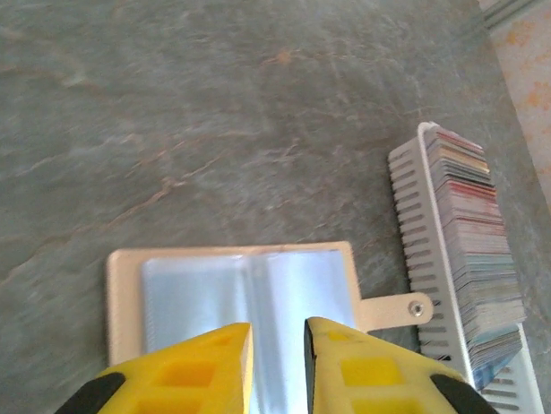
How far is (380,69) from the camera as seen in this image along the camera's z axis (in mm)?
368

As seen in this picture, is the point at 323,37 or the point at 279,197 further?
the point at 323,37

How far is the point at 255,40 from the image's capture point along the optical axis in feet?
0.864

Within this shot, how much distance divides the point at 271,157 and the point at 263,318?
10.6 cm

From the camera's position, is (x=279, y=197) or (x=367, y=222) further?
(x=367, y=222)

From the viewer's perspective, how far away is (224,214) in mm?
204

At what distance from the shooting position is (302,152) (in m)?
0.258

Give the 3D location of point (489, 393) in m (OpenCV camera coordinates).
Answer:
(0.188, 0.164, 0.307)

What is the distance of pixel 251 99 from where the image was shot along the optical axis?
0.243 m

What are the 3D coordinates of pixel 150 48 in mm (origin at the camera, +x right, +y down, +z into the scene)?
(-73, -93, 205)

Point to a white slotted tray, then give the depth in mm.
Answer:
(413, 206), 291 mm

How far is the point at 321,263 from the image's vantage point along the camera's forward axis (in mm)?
227

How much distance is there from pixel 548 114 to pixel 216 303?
75.0 centimetres

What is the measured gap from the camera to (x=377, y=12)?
1.329 ft

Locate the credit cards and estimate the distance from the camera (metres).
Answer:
(471,228), 0.272 metres

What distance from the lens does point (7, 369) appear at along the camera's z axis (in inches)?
5.07

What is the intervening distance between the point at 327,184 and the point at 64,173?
0.565ft

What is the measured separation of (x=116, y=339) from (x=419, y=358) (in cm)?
12.8

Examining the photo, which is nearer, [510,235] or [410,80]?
[410,80]
